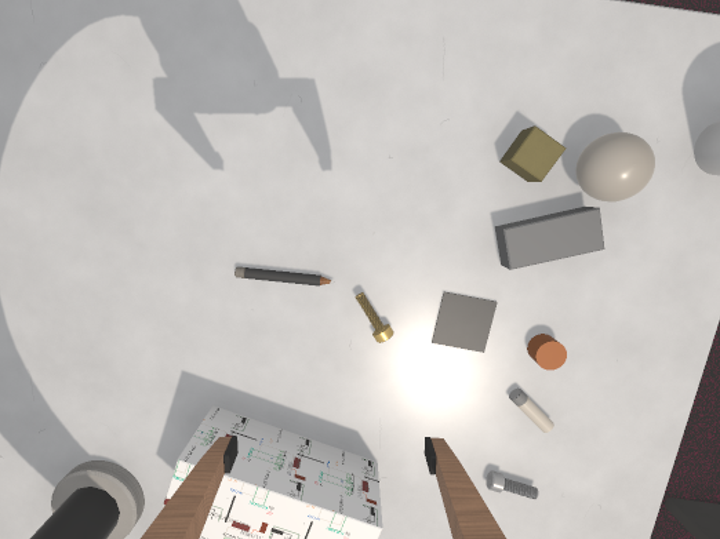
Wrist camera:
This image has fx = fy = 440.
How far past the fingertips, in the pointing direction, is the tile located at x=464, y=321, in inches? 9 inches more.
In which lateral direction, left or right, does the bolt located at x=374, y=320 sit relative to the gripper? right
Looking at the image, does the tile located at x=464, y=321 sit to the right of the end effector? Yes.
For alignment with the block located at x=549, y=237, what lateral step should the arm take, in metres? About 0.18 metres to the right, I think.
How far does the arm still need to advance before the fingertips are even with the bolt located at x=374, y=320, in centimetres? Looks like 23 centimetres.
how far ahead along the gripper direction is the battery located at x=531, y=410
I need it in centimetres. Roughly 22 centimetres ahead of the tips.
